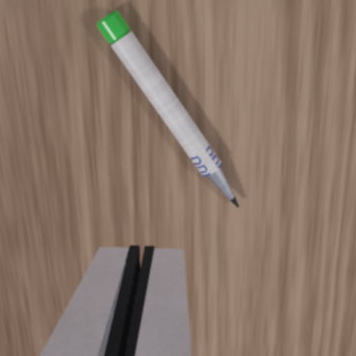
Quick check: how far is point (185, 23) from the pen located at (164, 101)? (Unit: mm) 32 mm
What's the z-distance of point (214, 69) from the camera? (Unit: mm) I'd say 222 mm.
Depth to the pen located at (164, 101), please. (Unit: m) It's about 0.22 m away.
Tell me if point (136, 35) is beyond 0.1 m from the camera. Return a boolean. true
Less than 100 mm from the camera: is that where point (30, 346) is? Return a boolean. false
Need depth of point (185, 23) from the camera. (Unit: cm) 21 cm or so.
